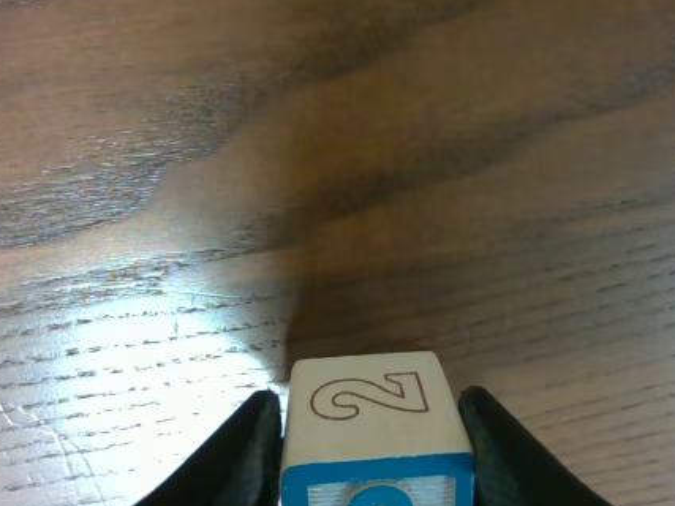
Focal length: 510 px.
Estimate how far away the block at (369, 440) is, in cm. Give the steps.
Actual size ≈ 2.8 cm
Endpoints: (285, 440), (468, 440)
Size in pixels = 468 - 285 = 183 px
Distance = focal length * actual size / size in pixels = 510 * 2.8 / 183 = 7.8 cm
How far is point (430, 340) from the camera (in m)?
0.10
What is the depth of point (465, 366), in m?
0.11
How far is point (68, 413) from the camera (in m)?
0.10
